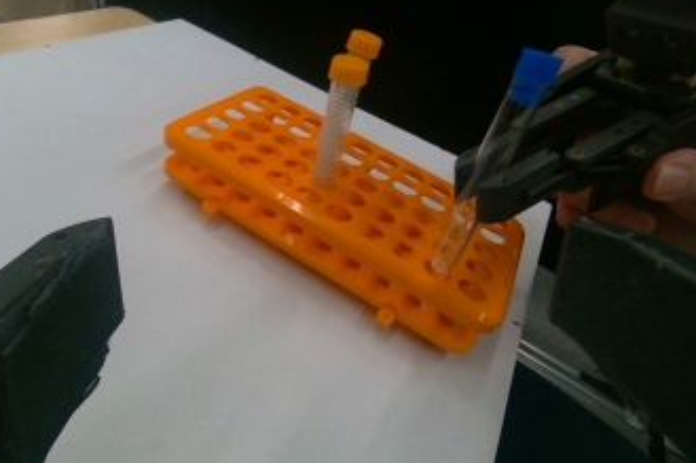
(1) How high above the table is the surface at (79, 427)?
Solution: The surface at (79, 427) is 0 millimeters above the table.
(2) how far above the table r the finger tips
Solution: The fingertips are 146 millimeters off the table.
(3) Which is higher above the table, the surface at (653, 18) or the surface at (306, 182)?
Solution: Of the surface at (653, 18) and the surface at (306, 182), the surface at (653, 18) is higher.
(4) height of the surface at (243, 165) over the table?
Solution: Measured up from the table, the surface at (243, 165) is at 44 millimeters.
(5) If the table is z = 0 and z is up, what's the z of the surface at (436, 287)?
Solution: Relative to the table, the height of the surface at (436, 287) is 47 millimeters.
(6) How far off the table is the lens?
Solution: The camera is 217 millimeters above the table.
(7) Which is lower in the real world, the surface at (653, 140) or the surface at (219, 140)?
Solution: The one that's lower is the surface at (219, 140).
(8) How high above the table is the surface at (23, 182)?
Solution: The surface at (23, 182) is 0 millimeters above the table.
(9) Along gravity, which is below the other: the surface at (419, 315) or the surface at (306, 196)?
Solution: The one that's lower is the surface at (419, 315).
